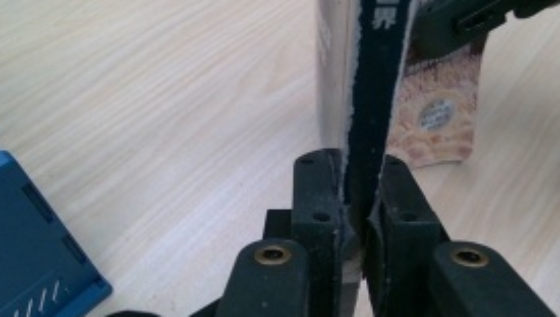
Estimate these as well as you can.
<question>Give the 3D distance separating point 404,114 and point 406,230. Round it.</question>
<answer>~17 centimetres</answer>
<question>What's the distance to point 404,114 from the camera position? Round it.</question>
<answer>~23 centimetres</answer>
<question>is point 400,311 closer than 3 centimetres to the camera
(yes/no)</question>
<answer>No</answer>
